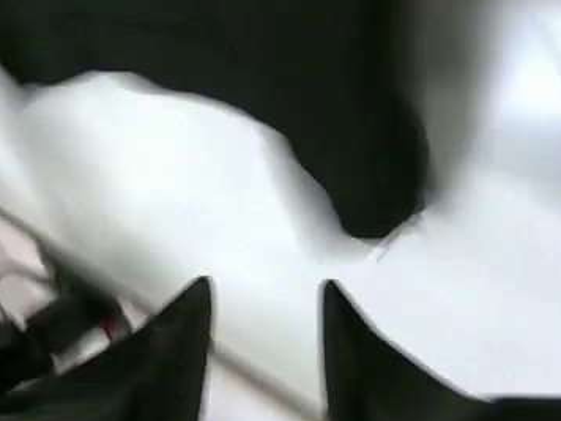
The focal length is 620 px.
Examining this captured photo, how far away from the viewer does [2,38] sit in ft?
1.28

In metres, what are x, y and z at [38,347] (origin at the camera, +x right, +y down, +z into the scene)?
(-0.229, 0.130, 0.588)

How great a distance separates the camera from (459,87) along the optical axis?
0.17 meters

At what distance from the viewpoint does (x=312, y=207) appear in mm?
256

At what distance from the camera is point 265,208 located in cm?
28.7

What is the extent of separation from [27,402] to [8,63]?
15.27 inches

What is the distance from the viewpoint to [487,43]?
6.11 inches

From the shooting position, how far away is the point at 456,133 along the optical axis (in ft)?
0.59

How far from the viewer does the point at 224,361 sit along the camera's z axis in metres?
0.46

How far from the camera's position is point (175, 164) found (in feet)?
1.08

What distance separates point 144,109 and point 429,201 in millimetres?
173

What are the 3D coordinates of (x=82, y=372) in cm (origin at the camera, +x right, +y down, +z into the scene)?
(-2.8, 2.3, 8.9)

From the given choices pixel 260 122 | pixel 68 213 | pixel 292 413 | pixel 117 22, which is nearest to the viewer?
pixel 260 122

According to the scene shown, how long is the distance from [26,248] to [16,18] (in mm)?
468

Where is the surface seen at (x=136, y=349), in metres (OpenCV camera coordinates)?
(-0.023, 0.022, 0.098)

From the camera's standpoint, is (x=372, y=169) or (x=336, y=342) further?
(x=372, y=169)

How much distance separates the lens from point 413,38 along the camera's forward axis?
171mm

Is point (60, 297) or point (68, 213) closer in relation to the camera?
point (68, 213)

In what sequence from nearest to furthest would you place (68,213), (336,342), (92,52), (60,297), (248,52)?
(336,342) → (248,52) → (92,52) → (68,213) → (60,297)

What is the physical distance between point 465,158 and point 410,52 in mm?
35

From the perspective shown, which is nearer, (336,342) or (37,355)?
(336,342)

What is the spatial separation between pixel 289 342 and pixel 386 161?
0.613ft

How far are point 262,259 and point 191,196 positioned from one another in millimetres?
55
